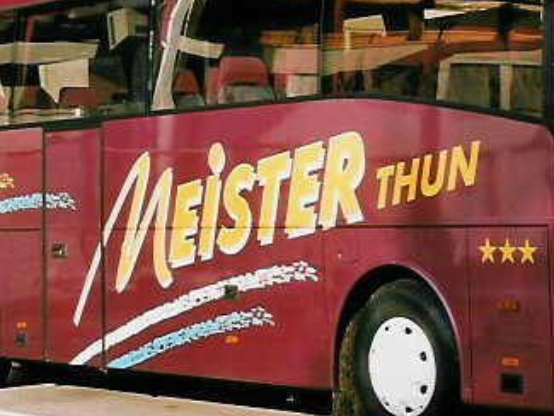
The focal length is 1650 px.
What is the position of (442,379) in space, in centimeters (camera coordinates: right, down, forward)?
(92, 96, 926)

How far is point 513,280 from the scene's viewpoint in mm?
8811

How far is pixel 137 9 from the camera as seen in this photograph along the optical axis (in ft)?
39.1

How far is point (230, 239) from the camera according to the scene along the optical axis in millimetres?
11066

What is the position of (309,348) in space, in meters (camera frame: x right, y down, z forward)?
(0.20, 0.87, 10.36)

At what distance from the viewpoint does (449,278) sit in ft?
30.3

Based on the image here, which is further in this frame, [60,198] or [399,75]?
[60,198]

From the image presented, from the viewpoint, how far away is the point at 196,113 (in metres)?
11.3

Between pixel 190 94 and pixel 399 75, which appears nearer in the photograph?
pixel 399 75

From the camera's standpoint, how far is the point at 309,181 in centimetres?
1032

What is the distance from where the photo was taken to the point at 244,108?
35.7 ft

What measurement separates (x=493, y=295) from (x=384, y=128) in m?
1.31

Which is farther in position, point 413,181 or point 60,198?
point 60,198

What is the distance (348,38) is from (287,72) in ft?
2.26

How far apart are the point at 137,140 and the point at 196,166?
76 cm

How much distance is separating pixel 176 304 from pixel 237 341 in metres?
0.75

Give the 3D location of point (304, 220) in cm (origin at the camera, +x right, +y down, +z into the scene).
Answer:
(17, 8, 1039)

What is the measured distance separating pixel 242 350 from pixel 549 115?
325cm

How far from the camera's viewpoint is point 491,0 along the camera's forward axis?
9024mm

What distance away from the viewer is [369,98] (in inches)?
385

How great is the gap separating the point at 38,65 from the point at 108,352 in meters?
2.35
